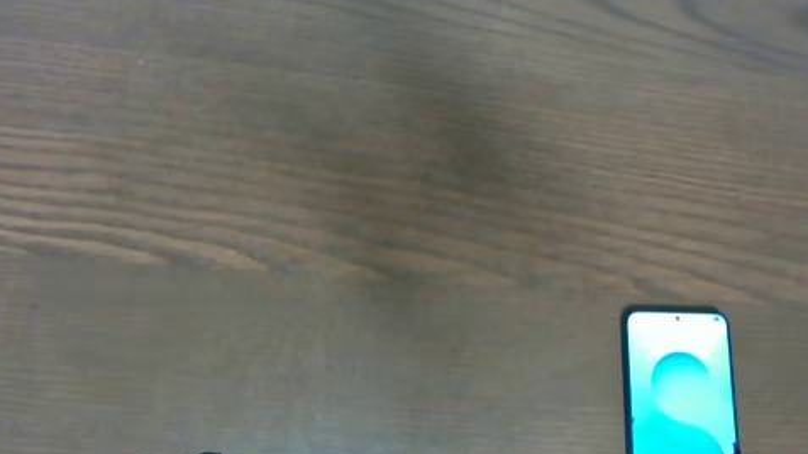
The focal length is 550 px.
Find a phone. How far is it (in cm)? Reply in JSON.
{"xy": [675, 336], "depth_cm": 36.7}
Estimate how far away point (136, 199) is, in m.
0.338
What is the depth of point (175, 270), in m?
0.333
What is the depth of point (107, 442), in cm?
30.8
